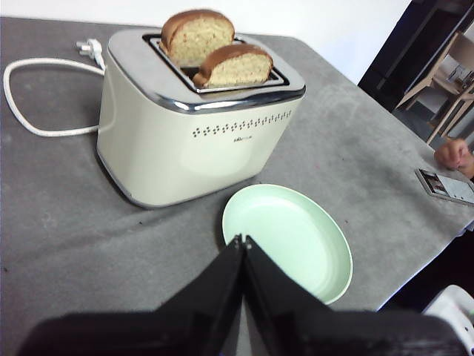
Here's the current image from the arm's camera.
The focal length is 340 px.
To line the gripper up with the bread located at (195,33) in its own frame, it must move 9.3 cm up.
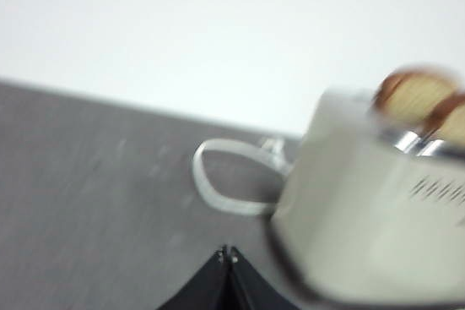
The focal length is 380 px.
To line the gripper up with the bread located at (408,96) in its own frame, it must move 1.5 cm up.
